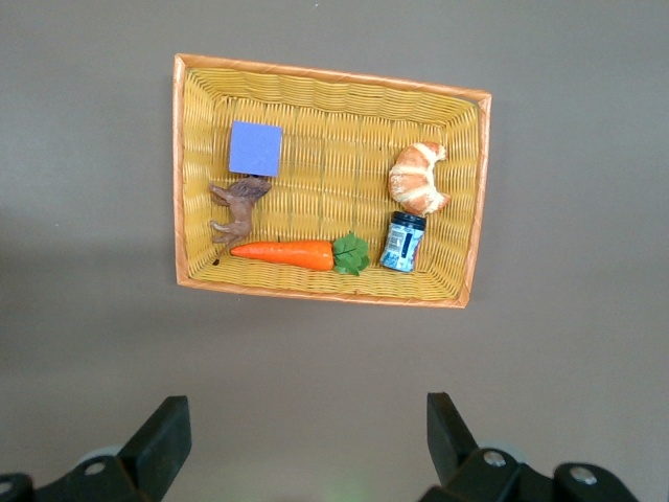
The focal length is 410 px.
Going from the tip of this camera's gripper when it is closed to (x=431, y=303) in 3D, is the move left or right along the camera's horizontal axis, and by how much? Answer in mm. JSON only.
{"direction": "right", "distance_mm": 141}

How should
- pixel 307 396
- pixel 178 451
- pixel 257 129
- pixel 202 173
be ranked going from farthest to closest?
pixel 307 396 > pixel 202 173 > pixel 257 129 > pixel 178 451

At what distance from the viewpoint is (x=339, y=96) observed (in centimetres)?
51.9

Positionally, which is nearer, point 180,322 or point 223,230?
point 223,230

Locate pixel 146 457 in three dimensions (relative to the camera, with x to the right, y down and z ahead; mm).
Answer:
(-54, 59, 115)

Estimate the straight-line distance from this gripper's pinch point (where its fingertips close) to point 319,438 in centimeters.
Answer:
53.1

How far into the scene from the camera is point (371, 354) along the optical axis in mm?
623

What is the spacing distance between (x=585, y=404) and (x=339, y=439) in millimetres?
416

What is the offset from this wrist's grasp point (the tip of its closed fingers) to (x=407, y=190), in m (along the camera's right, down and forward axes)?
(0.106, -0.144, 0.387)

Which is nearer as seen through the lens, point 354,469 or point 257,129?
point 257,129

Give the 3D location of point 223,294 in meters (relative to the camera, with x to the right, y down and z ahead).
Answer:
(-0.166, 0.061, 0.589)

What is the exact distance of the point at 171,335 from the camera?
59.3 cm

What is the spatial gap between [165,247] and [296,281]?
194 millimetres

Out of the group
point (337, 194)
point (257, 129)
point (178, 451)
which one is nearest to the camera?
point (178, 451)

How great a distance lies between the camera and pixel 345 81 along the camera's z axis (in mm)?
489

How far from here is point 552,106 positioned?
0.58 metres

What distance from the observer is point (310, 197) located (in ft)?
1.88

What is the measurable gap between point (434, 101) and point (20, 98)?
1.774 feet

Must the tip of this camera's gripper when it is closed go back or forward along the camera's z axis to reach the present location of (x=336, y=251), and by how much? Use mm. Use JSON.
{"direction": "forward", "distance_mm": 405}

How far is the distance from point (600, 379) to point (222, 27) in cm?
78.7

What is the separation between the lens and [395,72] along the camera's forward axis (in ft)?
1.83

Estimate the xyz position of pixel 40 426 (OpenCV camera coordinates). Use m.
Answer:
(-0.444, 0.260, 0.599)

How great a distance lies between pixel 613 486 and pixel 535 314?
600mm

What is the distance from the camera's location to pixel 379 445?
650mm

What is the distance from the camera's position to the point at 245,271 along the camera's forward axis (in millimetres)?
555

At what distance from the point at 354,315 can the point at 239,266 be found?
7.28 inches
